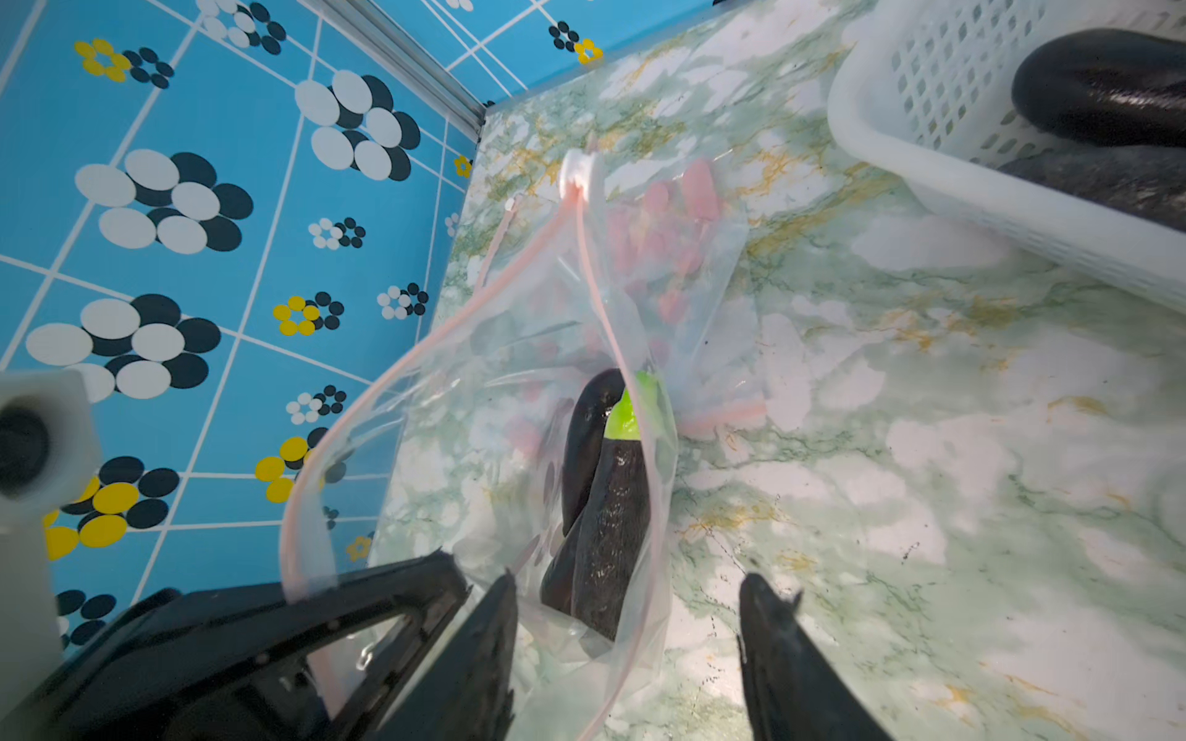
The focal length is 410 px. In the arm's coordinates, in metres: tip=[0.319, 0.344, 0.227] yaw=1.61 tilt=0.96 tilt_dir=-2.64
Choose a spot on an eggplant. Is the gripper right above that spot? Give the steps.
Eggplant: at (1097, 83)
Where the gripper would land: (799, 557)
Error right in the image ≈ 0.179 m
Error up in the image ≈ 0.212 m
Image right, in the arm's axes = (cos(yaw), sin(yaw)) = (cos(1.61), sin(1.61)) = (-0.039, 0.999)
Image up, in the arm's axes = (-sin(yaw), cos(yaw)) = (-0.999, -0.039)
Move = error right × image right + error up × image up = 0.179 × (-0.039, 0.999) + 0.212 × (-0.999, -0.039) = (-0.219, 0.171) m
Goal = tip + move = (0.319, 0.344) + (-0.219, 0.171) = (0.100, 0.515) m
Length of the move = √((-0.219)² + 0.171²) = 0.278 m
Lined up (within 0.02 m)? 0.278 ≥ 0.02, so no
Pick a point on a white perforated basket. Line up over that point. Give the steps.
White perforated basket: at (920, 101)
Where the gripper would land: (799, 557)
Error right in the image ≈ 0.108 m
Error up in the image ≈ 0.229 m
Image right, in the arm's axes = (cos(yaw), sin(yaw)) = (cos(1.61), sin(1.61)) = (-0.039, 0.999)
Image up, in the arm's axes = (-sin(yaw), cos(yaw)) = (-0.999, -0.039)
Move = error right × image right + error up × image up = 0.108 × (-0.039, 0.999) + 0.229 × (-0.999, -0.039) = (-0.233, 0.099) m
Goal = tip + move = (0.319, 0.344) + (-0.233, 0.099) = (0.086, 0.443) m
Length of the move = √((-0.233)² + 0.099²) = 0.253 m
Already lined up (within 0.02 m)? 0.253 ≥ 0.02, so no
